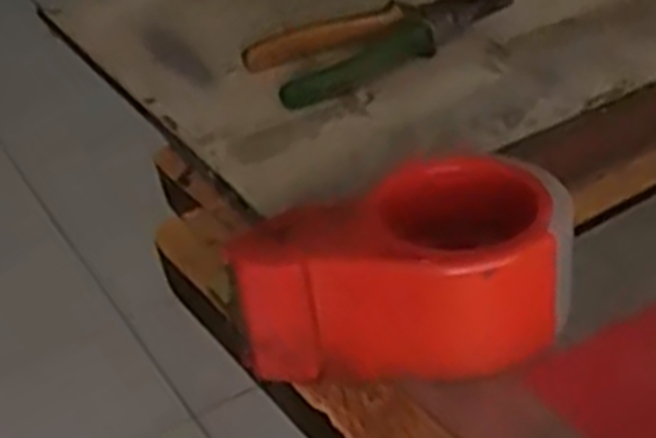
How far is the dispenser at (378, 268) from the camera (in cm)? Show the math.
Opposite edges: (226, 263), (571, 259)
Actual size ≈ 15.0 cm
Size in the image = √((571 - 226)² + (263 - 259)²) = 345 px
Focal length ≈ 1090 px
Distance = focal length · actual size / size in the image = 1090 · 15.0 / 345 = 47.4 cm
